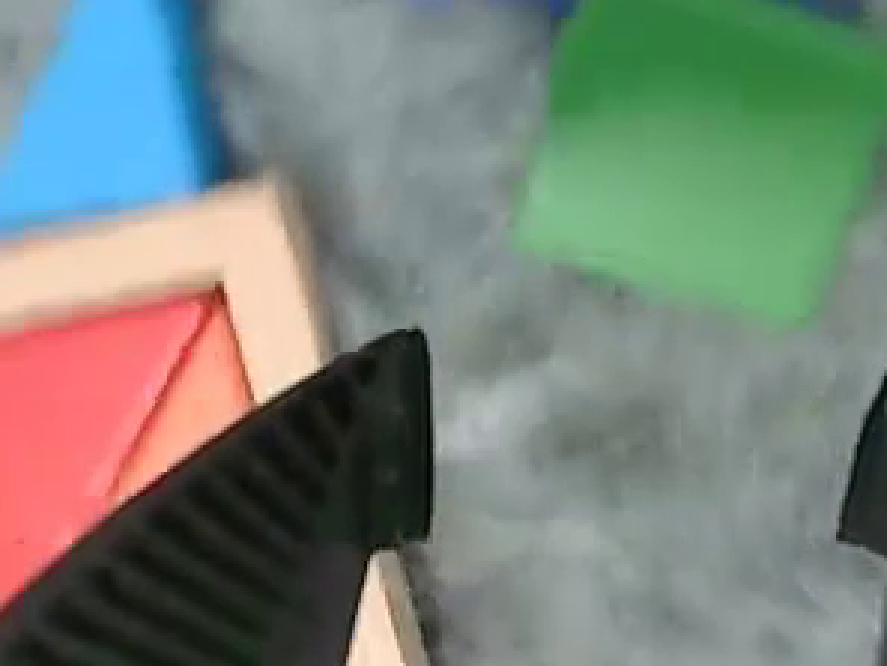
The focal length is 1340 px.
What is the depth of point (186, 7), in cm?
16.7
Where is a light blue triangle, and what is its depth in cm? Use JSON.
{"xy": [114, 132], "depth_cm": 16.6}
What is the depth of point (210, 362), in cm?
16.6
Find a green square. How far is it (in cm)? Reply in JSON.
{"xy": [724, 117], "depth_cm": 14.7}
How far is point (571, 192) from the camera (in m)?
0.153
